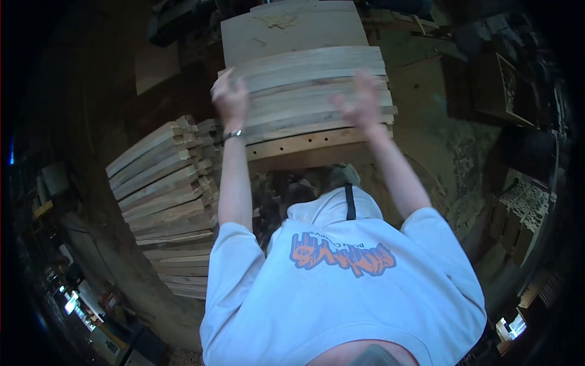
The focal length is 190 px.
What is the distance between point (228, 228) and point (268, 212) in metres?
0.614

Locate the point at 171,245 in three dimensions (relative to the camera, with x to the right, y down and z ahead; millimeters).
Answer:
(-454, 219, 545)

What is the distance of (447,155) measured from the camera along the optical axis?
1.254m

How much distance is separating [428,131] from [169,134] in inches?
64.03

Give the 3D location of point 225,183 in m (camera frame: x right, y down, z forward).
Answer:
(-0.146, -0.004, 0.367)

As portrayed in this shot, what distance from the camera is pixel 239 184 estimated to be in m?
0.373

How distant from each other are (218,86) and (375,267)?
471 mm

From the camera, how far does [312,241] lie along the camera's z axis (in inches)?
12.38

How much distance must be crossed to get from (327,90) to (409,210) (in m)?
0.357

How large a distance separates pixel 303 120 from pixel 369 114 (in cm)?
17.6

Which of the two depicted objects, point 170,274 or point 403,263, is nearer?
point 403,263

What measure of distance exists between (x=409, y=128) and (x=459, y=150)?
0.707 metres

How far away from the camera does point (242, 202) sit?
372 millimetres

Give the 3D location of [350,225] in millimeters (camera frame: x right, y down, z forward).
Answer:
(117, 88, 389)

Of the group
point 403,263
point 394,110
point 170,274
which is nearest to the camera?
point 403,263

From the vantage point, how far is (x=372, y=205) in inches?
19.82

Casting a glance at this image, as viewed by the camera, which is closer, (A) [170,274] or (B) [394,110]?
(B) [394,110]

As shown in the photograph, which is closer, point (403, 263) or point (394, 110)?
point (403, 263)

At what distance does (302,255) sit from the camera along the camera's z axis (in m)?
0.284

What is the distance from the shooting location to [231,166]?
1.215 feet

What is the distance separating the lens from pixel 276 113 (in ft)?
1.526

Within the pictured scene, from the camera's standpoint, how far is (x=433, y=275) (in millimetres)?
191

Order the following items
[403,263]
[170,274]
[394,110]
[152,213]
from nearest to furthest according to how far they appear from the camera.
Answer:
1. [403,263]
2. [394,110]
3. [152,213]
4. [170,274]
